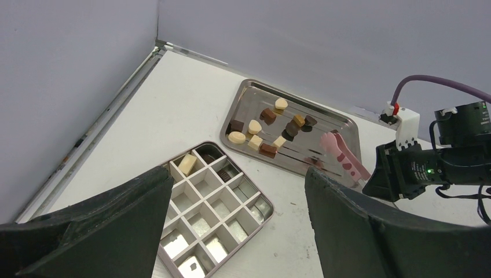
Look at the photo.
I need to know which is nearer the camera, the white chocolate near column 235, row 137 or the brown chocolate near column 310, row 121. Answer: The white chocolate.
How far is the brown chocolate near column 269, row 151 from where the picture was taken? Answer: 55.6 cm.
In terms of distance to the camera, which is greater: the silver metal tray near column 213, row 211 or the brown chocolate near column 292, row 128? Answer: The brown chocolate.
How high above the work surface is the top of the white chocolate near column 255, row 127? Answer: 1.9 cm.
